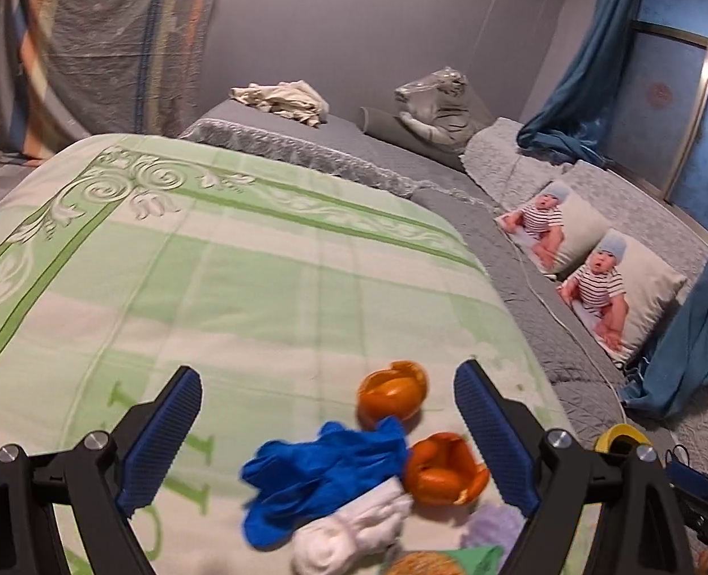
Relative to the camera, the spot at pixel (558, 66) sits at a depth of 1818 millimetres.
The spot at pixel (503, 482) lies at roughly 75 millimetres from the camera.
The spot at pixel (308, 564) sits 131 millimetres from the camera.
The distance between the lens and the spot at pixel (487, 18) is 1735 millimetres.
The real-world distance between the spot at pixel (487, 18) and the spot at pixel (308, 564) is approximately 2719 millimetres.
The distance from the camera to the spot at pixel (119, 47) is 1135 millimetres.
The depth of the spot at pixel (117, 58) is 1166 millimetres.
